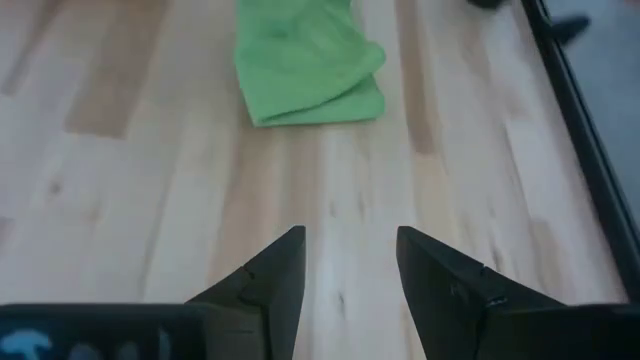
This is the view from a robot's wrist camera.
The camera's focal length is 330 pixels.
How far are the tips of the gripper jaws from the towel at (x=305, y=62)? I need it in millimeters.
254 mm
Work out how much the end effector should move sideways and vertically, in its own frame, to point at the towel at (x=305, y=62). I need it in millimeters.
left 27 mm; up 54 mm
